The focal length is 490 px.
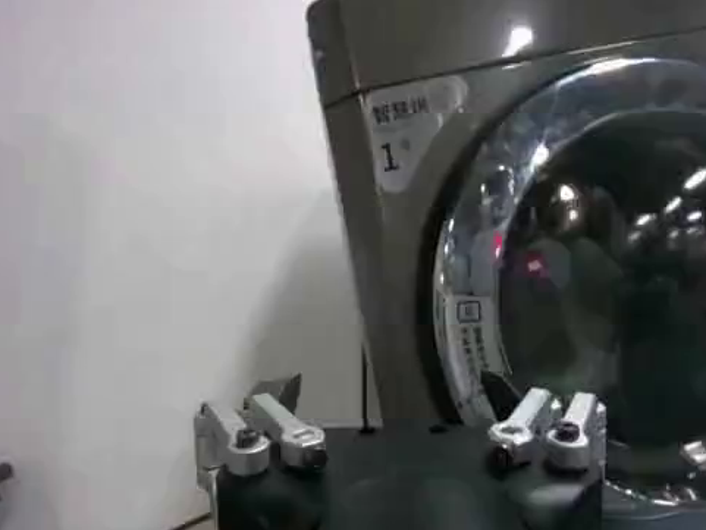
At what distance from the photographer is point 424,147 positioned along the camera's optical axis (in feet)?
1.839

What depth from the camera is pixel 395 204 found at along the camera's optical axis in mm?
561

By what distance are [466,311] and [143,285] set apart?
3.591 feet

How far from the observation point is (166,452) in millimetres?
1317

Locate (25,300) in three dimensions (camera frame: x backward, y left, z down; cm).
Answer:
(-137.7, 90.7, 9.8)

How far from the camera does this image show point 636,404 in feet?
1.845

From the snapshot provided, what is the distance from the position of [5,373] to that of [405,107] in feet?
4.538

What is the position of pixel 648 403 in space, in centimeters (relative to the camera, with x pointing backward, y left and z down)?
(-56.1, -35.5, 16.6)

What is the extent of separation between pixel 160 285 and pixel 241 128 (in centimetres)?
48.9

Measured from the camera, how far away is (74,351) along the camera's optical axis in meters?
1.356

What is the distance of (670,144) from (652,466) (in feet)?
1.240

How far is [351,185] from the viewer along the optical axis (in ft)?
1.914

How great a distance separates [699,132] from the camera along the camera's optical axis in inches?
22.07

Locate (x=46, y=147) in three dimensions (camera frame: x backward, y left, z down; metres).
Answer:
(-1.405, 0.866, -0.332)

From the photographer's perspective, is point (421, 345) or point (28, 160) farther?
point (28, 160)

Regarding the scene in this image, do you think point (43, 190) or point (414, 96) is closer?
point (414, 96)

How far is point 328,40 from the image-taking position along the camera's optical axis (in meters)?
0.592

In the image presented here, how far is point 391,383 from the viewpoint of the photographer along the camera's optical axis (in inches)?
22.62

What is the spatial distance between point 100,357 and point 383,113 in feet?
3.779

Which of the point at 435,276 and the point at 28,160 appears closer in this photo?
the point at 435,276

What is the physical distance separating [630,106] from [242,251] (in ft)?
3.354
